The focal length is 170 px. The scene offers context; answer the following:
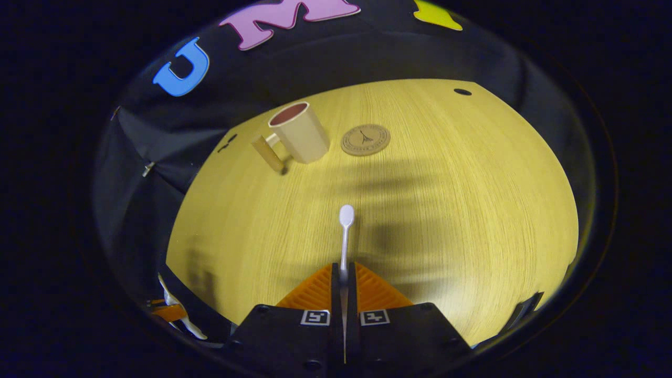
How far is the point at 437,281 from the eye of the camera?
13.1cm

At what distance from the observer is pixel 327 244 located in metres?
0.198

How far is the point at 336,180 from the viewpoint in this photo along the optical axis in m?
0.250

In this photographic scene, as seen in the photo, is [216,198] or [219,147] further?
[219,147]

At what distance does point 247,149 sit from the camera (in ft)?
1.371

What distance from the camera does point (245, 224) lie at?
0.267m

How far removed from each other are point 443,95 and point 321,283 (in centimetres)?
48.9

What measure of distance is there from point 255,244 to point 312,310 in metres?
0.201

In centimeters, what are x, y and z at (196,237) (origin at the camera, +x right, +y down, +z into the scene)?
(-37.8, 13.2, 31.9)

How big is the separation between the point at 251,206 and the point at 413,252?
28.0 centimetres

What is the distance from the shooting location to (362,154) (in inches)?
10.19

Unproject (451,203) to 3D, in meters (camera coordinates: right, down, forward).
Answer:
(0.140, 0.014, 0.171)

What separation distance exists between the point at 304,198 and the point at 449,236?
20.5 centimetres

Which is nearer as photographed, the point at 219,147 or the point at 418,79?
the point at 418,79

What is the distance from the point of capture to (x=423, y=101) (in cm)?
29.6

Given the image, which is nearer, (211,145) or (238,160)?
(238,160)

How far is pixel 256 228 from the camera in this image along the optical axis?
25.3cm

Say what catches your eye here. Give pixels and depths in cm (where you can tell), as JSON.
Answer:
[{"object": "round brown coaster", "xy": [365, 139], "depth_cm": 27.5}, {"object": "beige cup", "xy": [299, 134], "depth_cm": 23.7}, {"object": "white toothbrush", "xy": [344, 233]}]
